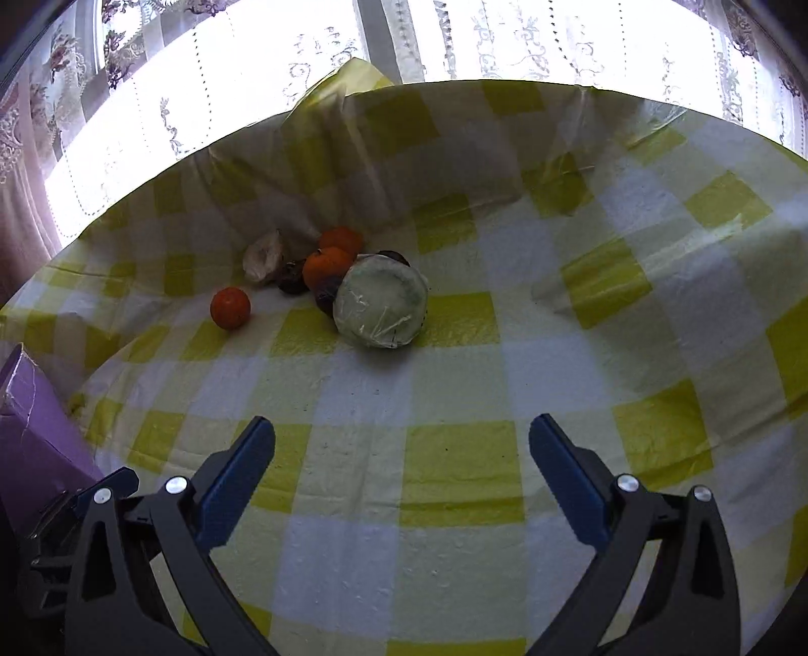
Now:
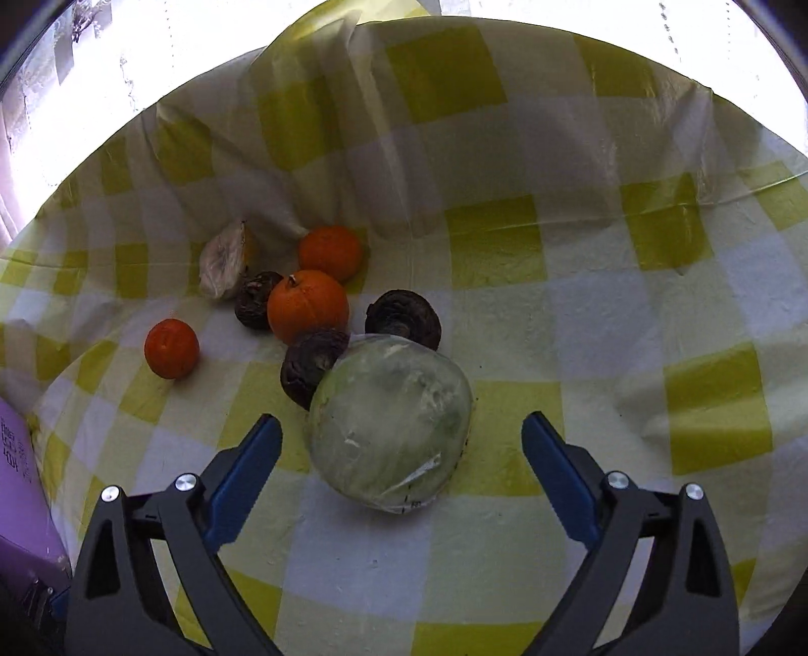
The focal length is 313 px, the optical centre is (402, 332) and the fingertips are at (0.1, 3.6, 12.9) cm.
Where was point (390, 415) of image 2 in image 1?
[380, 291]
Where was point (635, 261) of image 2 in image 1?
[537, 215]
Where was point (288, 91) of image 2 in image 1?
[307, 142]
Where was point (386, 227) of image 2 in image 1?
[374, 226]
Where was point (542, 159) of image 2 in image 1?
[466, 167]
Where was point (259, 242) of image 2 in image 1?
[288, 245]
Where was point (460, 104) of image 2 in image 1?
[412, 142]
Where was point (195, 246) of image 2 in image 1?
[237, 252]
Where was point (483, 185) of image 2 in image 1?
[431, 190]
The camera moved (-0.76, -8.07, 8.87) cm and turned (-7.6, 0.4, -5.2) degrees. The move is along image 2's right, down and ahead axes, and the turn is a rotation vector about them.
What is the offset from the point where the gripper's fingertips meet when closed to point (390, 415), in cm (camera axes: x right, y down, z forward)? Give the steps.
Same point in image 1: (380, 291)
Lens distortion: small
Without the rotation = (380, 291) rotated by (7.6, -0.4, 5.2) degrees = (383, 246)
Parallax in y = 246 - 415 = -169 px
Pixels from centre = 246 - 332 = -86 px
Depth = (focal length × move down - pixels from centre × move ahead) / parallax = (313 × (-8.07) - (-86) × 8.87) / (-169) = (-2525.91 - (-762.82)) / (-169) = -1763.09 / (-169) = 10.4 cm
Right of the camera = (x - centre x) × depth / focal length = (390 - 402) × 10.4 / 313 = -0.4 cm
Down from the camera = (y - centre y) × depth / focal length = (415 - 332) × 10.4 / 313 = 2.8 cm
From the fingertips = (right, down, depth) - fingertips = (-0.4, 2.8, 10.4) - (0.1, 3.6, 12.9) = (-0.5, -0.8, -2.5) cm
If I closed now, would that point be between the fingertips? maybe
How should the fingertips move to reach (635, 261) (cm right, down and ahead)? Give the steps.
Same point in image 1: (537, 215)
Lens distortion: too large to triangulate
Depth ≈ 13.8 cm
Right of the camera ≈ 13.2 cm
Down from the camera ≈ -4.0 cm
From the fingertips = (right, down, depth) - fingertips = (13.2, -4.0, 13.8) - (0.1, 3.6, 12.9) = (13.1, -7.6, 0.9) cm
If I closed now, would that point be between the fingertips? no
